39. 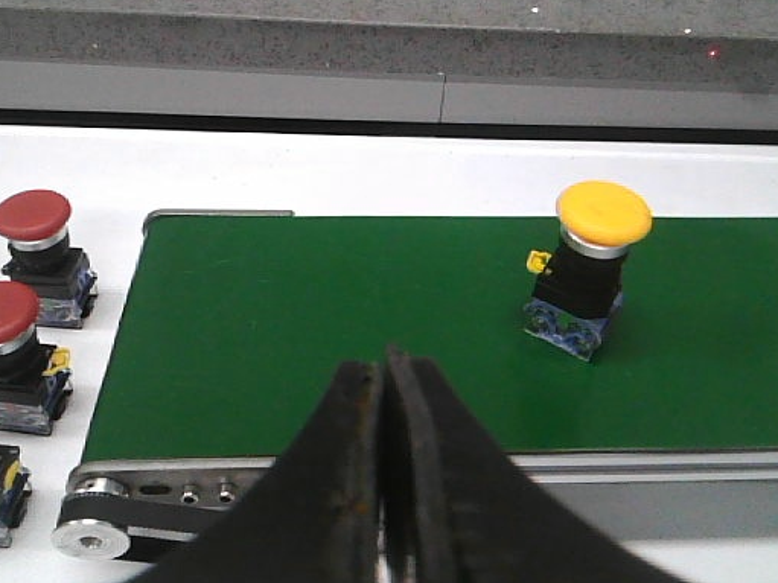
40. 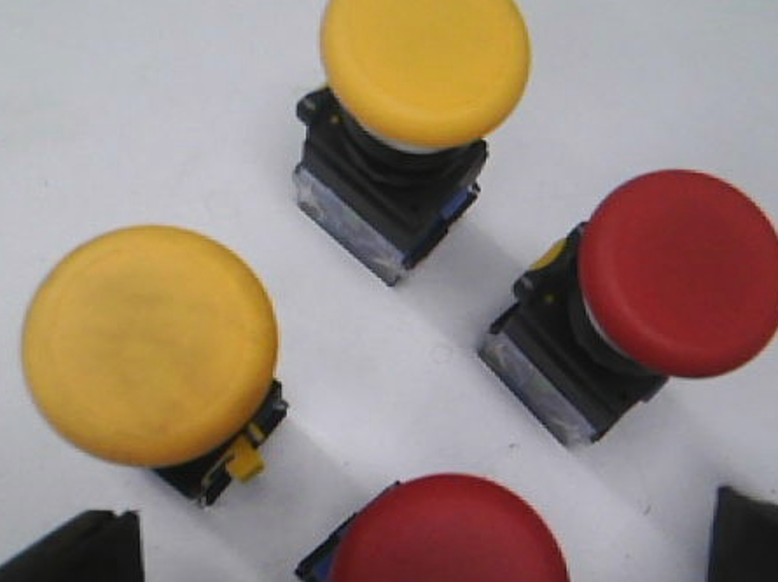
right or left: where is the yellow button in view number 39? right
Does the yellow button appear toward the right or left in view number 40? left
